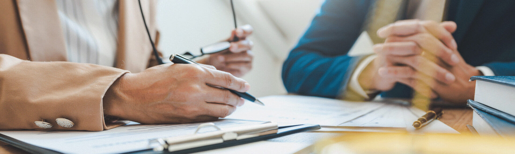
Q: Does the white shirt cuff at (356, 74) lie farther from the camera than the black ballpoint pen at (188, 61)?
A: yes
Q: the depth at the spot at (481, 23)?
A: 0.579 m
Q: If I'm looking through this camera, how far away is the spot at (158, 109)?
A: 0.357 m
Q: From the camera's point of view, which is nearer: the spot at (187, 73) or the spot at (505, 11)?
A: the spot at (187, 73)
